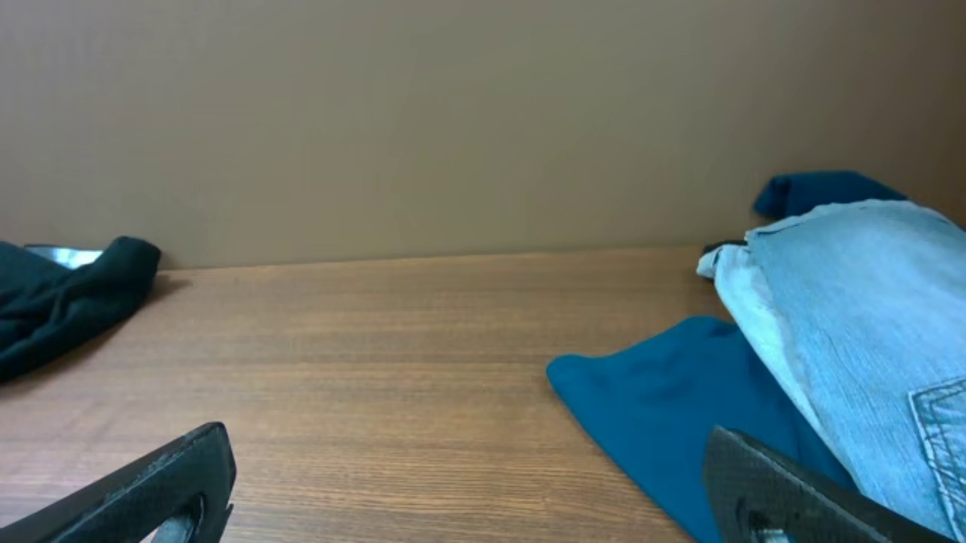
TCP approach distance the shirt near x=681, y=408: 7.5 inches
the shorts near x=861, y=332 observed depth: 12.3 inches
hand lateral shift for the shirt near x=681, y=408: Right: 5.4 inches
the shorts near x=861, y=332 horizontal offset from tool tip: Right: 9.7 inches
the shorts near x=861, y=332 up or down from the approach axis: Down
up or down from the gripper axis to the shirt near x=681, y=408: Down
